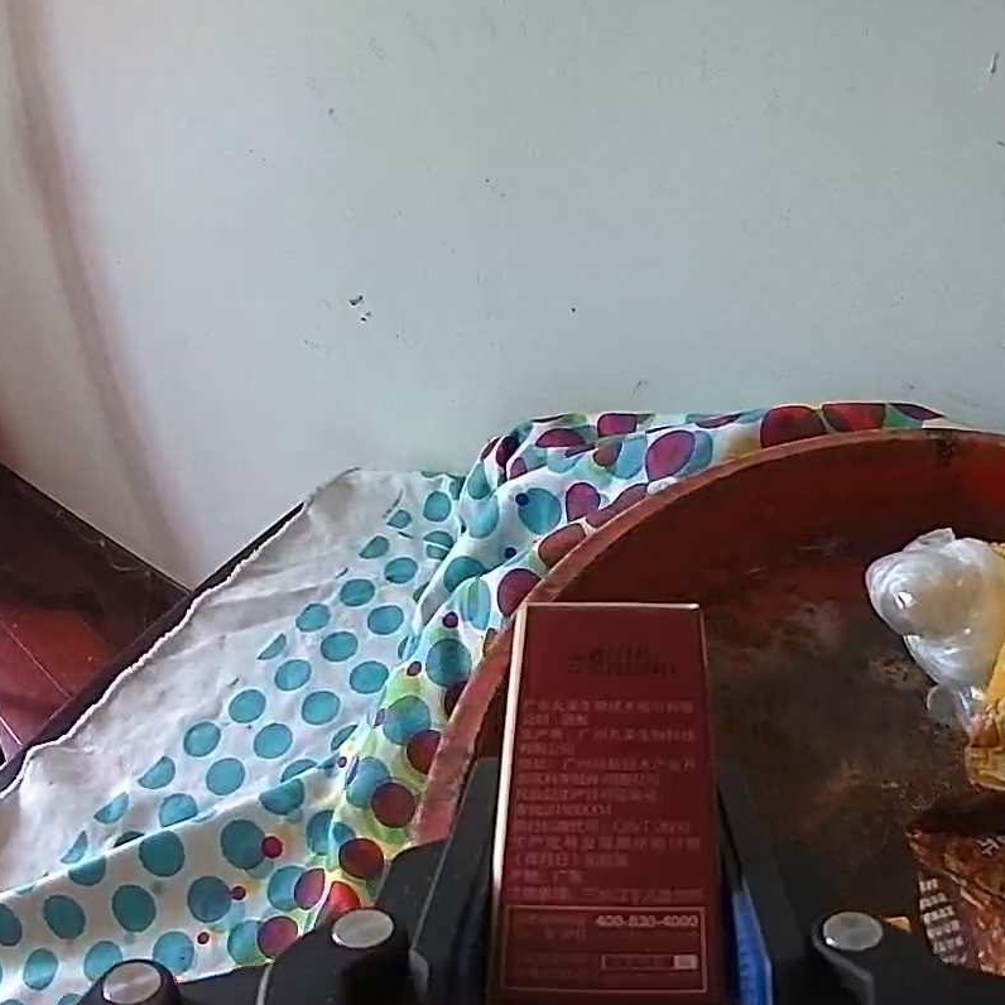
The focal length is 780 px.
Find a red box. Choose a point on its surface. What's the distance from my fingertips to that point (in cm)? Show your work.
Where the fingertips would meet: at (604, 777), depth ≈ 13.1 cm
Red box: at (607, 942), depth ≈ 8.3 cm
Forward = object depth - fingertip depth = 8.3 - 13.1 = -4.8 cm
Right of the fingertips ≈ 0.0 cm
Down from the fingertips ≈ 0.8 cm
Total distance = √(forward² + right² + down²) = √((-4.8)² + 0.0² + 0.8²) = 4.9 cm
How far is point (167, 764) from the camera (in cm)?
38.3
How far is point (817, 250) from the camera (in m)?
0.326
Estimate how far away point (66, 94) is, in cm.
51.9
